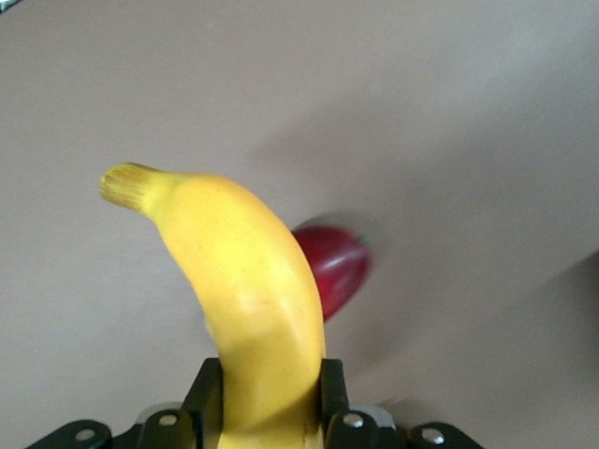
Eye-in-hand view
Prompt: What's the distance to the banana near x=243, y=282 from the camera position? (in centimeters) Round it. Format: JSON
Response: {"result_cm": 14}

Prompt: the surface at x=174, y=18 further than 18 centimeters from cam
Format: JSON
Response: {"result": true}

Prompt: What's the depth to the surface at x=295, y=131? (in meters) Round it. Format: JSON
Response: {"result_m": 0.34}

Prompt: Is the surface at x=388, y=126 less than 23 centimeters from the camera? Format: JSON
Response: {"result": false}

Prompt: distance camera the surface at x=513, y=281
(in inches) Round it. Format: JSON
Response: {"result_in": 14}

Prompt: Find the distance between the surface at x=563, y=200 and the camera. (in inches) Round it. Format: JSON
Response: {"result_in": 13}

